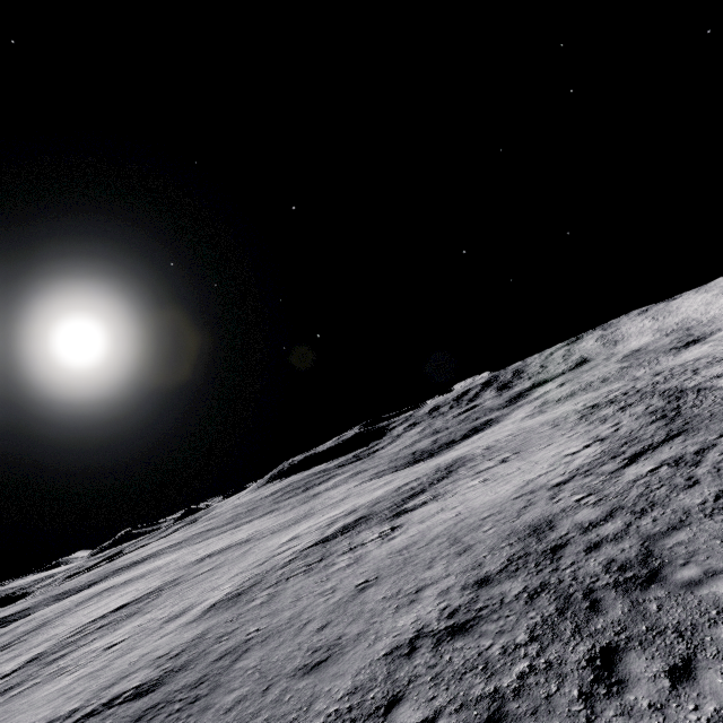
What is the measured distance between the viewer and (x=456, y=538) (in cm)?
1377

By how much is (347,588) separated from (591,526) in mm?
8630

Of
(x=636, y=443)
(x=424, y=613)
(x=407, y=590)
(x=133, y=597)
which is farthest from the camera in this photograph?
(x=133, y=597)

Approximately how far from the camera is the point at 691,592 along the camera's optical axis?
6.64 m

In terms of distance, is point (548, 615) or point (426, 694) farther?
point (548, 615)

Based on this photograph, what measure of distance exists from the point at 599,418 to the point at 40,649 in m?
44.6

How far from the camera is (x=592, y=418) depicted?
25656mm

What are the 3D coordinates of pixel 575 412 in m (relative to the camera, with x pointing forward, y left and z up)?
(32.50, -19.25, -4.62)

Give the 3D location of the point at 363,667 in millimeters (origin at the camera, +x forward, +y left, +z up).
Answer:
(8578, -40, -7251)

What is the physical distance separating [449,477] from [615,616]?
64.6ft

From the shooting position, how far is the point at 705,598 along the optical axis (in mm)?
6402

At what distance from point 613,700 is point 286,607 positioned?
474 inches

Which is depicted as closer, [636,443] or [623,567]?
[623,567]

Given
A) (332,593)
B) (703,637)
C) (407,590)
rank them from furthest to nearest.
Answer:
(332,593), (407,590), (703,637)

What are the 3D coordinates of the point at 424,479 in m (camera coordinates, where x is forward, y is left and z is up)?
(29.73, -5.16, -9.71)

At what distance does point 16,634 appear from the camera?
4016cm

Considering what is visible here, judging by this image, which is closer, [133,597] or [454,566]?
[454,566]

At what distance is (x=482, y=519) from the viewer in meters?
14.6

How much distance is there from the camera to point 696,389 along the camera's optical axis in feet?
69.8

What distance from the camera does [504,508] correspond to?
14.7m

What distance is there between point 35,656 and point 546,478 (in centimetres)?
3616

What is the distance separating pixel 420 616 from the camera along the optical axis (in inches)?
378

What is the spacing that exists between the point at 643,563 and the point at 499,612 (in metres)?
3.32
